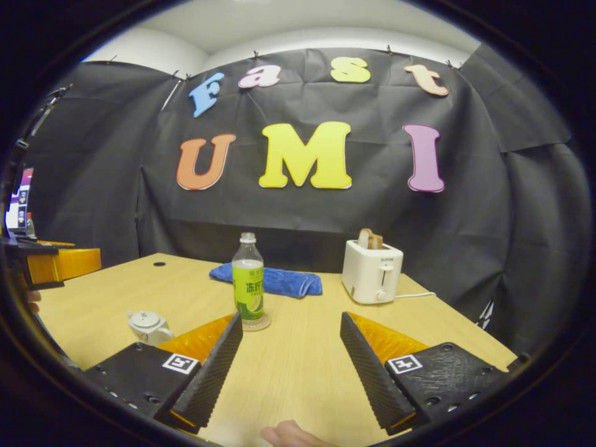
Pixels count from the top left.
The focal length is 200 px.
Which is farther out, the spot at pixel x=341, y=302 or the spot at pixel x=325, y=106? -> the spot at pixel x=325, y=106
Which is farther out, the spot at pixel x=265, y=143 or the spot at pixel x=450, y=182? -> the spot at pixel x=265, y=143
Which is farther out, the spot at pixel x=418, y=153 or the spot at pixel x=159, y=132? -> the spot at pixel x=159, y=132
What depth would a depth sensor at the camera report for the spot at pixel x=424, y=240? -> 0.610 m
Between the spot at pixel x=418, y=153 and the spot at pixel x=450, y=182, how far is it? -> 0.171 m
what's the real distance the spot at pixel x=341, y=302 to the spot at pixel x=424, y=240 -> 0.402 m
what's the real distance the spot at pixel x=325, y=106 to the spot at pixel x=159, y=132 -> 0.996 m
